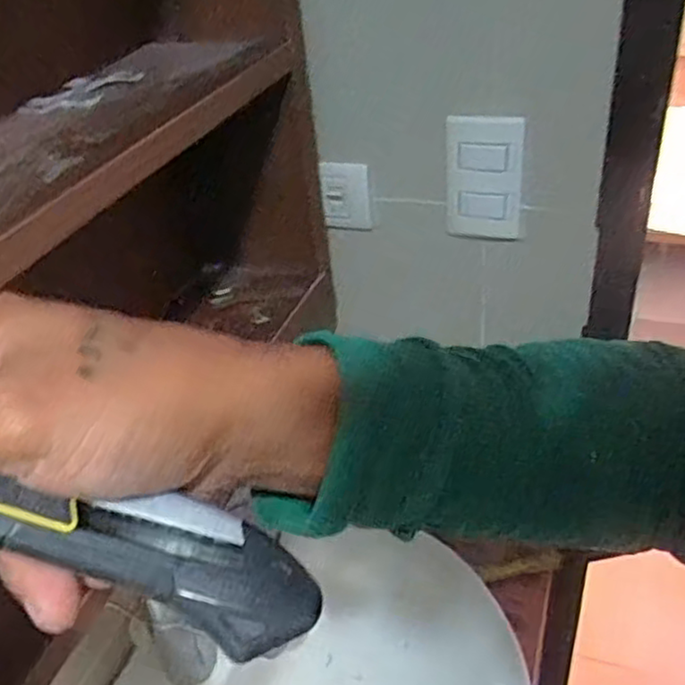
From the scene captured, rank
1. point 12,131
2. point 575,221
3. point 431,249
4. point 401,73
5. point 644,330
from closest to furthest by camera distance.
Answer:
point 12,131 < point 575,221 < point 431,249 < point 401,73 < point 644,330

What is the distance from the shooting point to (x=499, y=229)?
63.7 cm

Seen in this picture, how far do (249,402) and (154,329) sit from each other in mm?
39

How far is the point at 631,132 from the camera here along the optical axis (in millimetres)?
711

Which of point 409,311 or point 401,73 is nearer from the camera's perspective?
point 409,311

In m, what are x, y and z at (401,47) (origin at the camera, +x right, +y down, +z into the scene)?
(0.082, -0.414, 0.990)

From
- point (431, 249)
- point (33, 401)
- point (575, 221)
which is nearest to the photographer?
point (33, 401)

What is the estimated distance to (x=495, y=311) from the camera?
0.71m

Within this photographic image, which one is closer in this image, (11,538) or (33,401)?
(33,401)

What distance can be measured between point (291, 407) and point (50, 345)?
0.08 meters

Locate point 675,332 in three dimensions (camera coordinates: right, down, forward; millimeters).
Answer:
(934, -29, 1976)

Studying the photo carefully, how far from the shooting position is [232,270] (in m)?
0.67

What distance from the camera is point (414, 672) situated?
75.7 cm

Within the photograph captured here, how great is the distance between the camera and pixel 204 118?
40.5cm

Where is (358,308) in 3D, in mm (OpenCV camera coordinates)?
(17, -37, 748)

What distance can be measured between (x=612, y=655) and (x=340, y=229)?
110.7 cm

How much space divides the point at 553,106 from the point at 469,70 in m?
0.15

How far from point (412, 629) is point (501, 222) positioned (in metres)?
0.46

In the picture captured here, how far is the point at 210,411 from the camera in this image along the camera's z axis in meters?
0.22

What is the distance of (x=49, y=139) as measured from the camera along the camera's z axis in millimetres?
407

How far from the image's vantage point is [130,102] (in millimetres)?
455

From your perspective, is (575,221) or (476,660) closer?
(575,221)

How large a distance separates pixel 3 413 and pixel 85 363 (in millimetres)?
26
